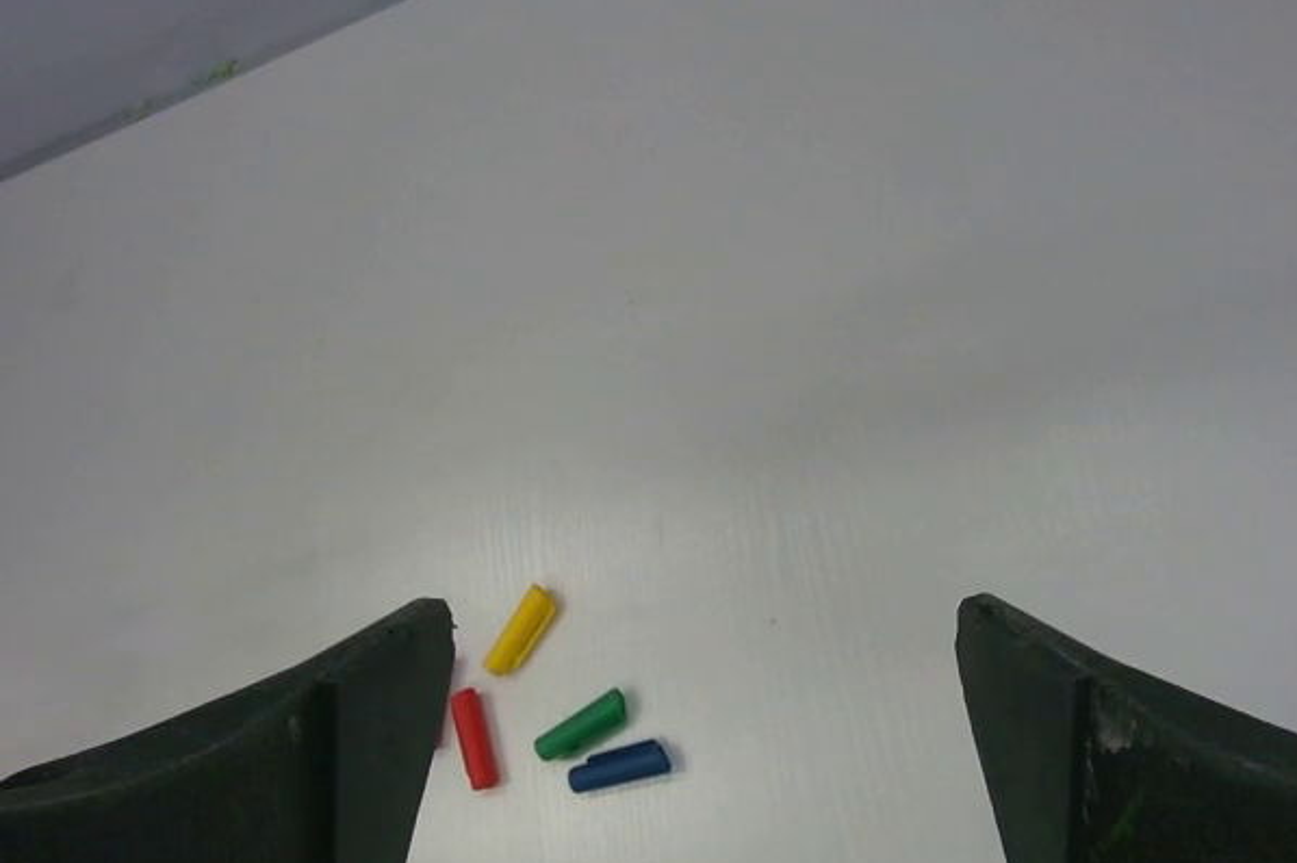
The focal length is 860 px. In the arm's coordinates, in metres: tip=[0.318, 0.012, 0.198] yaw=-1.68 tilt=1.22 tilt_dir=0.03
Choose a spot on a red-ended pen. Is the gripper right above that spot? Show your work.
Red-ended pen: at (480, 760)
Spot straight below the gripper: (879, 702)
Error right in the image ≈ -0.166 m
Error up in the image ≈ -0.019 m
Image right, in the arm's axes = (cos(yaw), sin(yaw)) = (cos(-1.68), sin(-1.68)) = (-0.109, -0.994)
Image up, in the arm's axes = (-sin(yaw), cos(yaw)) = (0.994, -0.109)
Move = error right · image right + error up · image up = -0.166 · (-0.109, -0.994) + (-0.019) · (0.994, -0.109) = (-0.001, 0.167) m
New position = tip + move = (0.318, 0.012) + (-0.001, 0.167) = (0.317, 0.179) m
Length of the move = √((-0.001)² + 0.167²) = 0.167 m
Lined up (within 0.02 m)? 0.167 ≥ 0.02, so no
